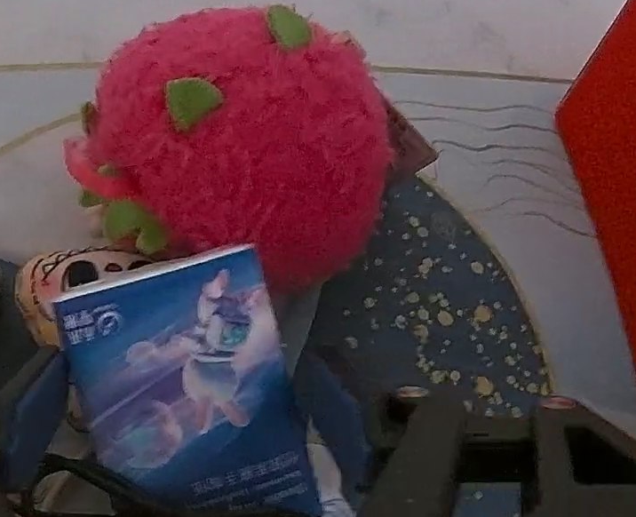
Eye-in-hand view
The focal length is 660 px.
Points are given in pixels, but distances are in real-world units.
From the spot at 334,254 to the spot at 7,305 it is 0.107 m.
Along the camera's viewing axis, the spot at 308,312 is 0.235 m out.
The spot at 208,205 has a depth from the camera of 0.167 m.
